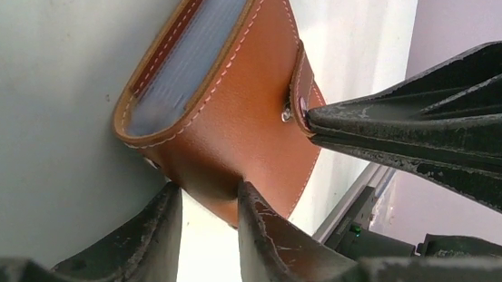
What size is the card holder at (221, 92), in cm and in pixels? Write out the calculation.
Actual span ≈ 7.0 cm
Edge pixels: (182, 186), (294, 21)
Span in pixels = √((294 - 182)² + (186 - 21)²) = 199 px
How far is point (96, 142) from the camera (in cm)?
11.6
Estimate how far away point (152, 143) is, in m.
0.107
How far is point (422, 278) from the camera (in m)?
0.033
